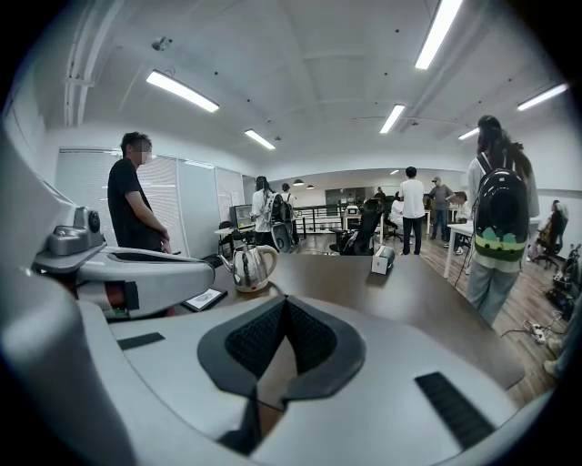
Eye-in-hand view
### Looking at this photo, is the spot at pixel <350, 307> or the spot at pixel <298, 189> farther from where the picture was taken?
The spot at pixel <298, 189> is the farther one.

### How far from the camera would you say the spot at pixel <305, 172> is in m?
4.49 metres from the camera.

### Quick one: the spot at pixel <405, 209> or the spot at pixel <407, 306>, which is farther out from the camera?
The farther one is the spot at pixel <405, 209>.

